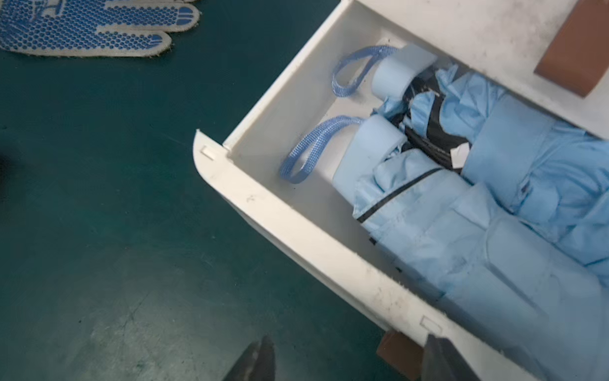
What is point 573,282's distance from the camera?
0.140m

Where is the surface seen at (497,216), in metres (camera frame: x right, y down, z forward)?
(0.097, 0.012, 0.158)

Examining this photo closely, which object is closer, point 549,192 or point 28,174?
point 549,192

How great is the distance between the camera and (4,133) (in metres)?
0.284

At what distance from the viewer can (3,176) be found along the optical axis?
0.884 feet

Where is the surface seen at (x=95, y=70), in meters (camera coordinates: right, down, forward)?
(-0.172, -0.094, 0.297)

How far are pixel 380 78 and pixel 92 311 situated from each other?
0.749 feet

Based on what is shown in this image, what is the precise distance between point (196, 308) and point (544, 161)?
8.57 inches

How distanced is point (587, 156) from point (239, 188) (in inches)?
6.63

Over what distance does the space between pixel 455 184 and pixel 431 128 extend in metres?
0.043

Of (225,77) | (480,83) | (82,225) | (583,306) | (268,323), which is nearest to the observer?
(583,306)

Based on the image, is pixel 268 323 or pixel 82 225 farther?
pixel 82 225

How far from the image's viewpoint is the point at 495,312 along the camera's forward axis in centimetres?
14.4

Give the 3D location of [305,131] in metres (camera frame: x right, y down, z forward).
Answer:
(0.002, -0.040, 0.238)

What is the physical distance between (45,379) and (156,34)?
245 millimetres

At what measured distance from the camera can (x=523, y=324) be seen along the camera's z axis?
141 millimetres

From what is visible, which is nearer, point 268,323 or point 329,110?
point 268,323

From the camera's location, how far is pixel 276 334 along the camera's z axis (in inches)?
8.27

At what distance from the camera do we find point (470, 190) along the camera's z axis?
0.537 feet

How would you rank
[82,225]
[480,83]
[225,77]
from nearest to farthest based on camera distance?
[480,83] → [82,225] → [225,77]

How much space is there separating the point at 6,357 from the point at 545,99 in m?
0.337

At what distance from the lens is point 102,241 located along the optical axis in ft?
0.799

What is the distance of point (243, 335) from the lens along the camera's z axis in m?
0.212
